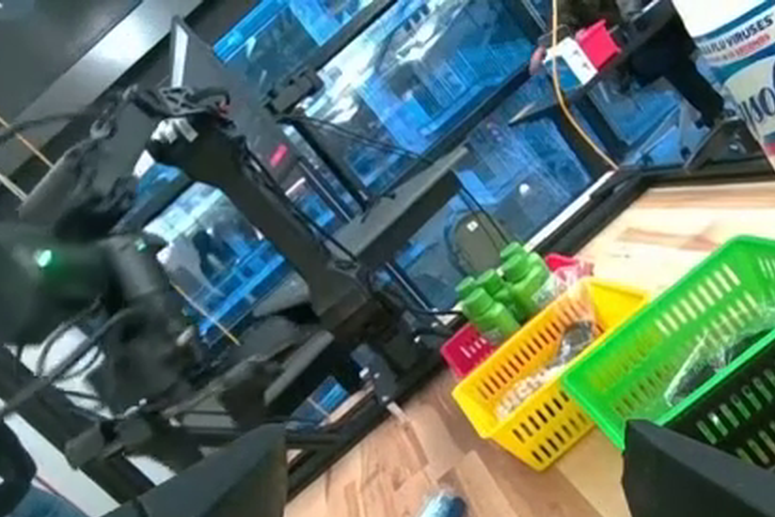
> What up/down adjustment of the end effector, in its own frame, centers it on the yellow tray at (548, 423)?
down by 15.1 cm
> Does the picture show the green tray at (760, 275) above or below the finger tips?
above
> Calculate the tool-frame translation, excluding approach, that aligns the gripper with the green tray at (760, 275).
right by 21.6 cm and down by 4.2 cm
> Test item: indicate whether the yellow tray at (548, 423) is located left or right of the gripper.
right
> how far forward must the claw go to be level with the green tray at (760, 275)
28.4 cm
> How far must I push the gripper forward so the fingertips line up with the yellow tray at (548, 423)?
28.6 cm
